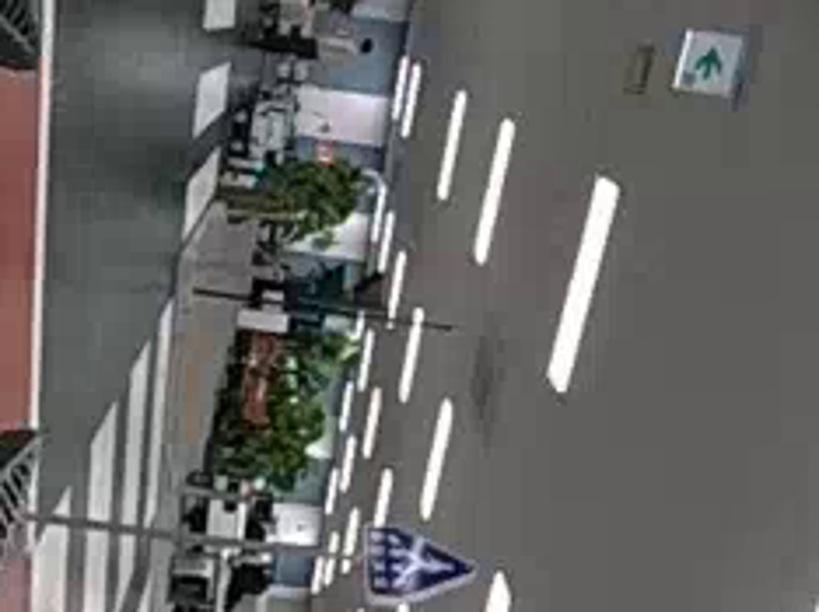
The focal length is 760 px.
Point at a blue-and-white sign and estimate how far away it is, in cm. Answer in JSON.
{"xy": [411, 571], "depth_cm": 334.8}
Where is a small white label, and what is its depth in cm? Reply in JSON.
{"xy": [712, 57], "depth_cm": 294.0}
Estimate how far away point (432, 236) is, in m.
9.659
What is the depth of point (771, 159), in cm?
275.4
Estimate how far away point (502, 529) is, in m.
5.333
